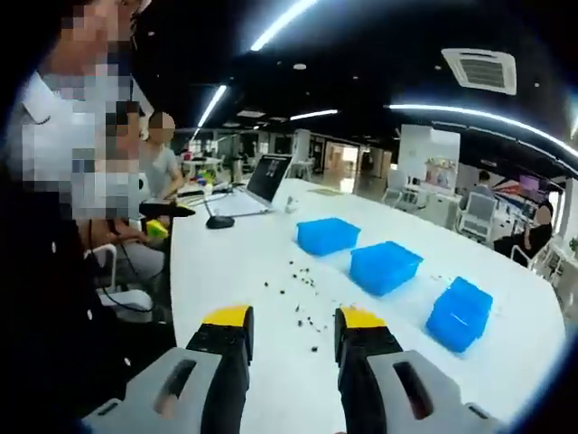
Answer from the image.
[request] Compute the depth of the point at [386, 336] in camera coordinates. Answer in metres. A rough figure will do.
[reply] 0.07 metres.
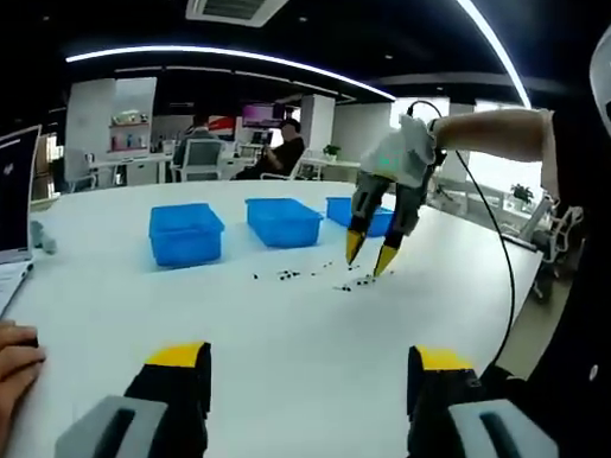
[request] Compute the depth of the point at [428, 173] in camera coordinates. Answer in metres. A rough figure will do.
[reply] 0.28 metres.
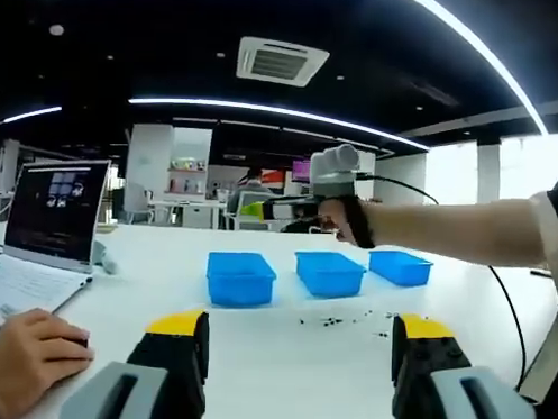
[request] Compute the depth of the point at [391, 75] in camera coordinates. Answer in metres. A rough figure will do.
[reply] 2.35 metres.
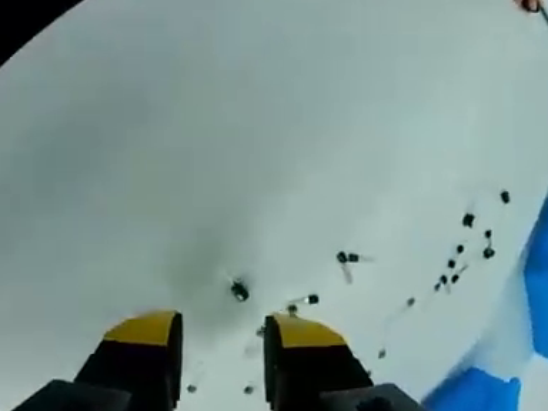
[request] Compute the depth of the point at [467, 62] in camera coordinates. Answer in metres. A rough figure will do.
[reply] 0.18 metres.
